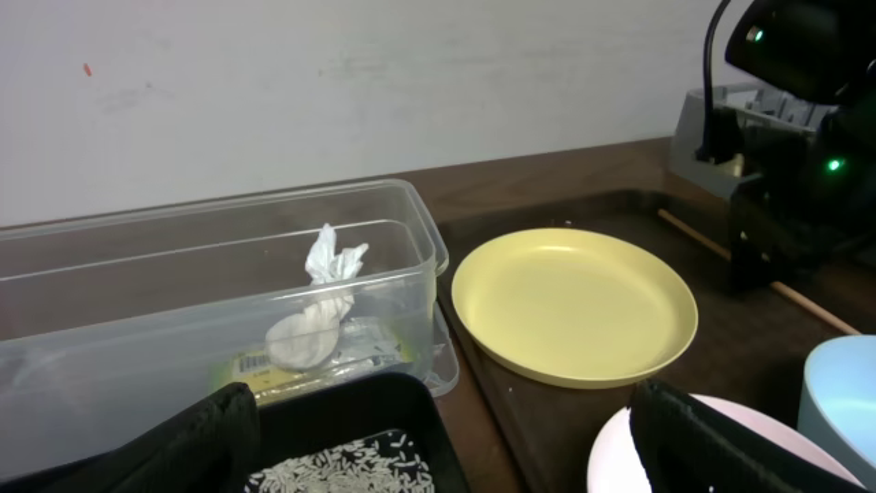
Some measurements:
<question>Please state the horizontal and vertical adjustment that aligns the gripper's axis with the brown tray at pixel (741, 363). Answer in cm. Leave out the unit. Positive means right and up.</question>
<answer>[20.9, -13.5]</answer>
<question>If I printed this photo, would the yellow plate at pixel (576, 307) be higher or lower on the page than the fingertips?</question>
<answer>higher</answer>
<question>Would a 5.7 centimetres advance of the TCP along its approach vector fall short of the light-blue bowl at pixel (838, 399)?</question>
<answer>yes</answer>
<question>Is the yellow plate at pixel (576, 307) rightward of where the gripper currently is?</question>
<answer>yes</answer>
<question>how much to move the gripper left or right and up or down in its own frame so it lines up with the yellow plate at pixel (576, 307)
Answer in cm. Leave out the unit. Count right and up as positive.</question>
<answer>[10.9, -13.0]</answer>
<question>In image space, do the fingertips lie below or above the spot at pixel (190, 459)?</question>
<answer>above</answer>
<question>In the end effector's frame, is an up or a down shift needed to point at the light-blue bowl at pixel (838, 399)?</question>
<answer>down</answer>
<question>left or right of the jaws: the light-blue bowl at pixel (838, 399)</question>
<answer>right</answer>
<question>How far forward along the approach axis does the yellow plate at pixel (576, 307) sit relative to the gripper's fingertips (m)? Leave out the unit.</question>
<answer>0.231</answer>
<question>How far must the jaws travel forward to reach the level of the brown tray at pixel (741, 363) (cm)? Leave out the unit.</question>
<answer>17.0</answer>
